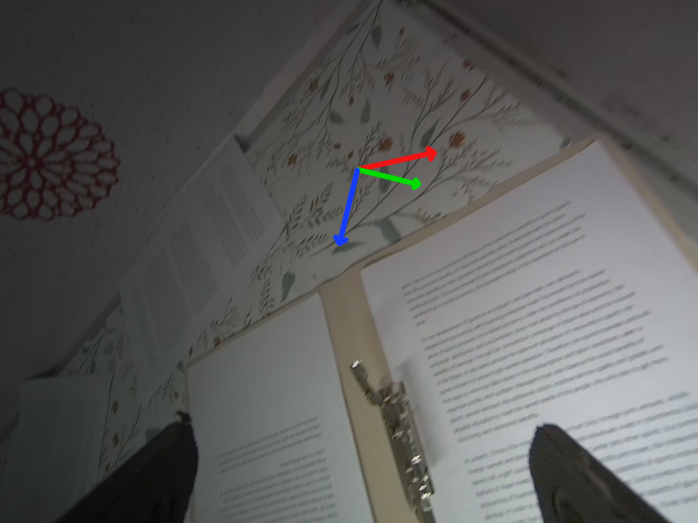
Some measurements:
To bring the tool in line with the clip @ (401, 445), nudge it right.
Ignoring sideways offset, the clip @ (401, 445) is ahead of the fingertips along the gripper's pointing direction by 11.8cm.
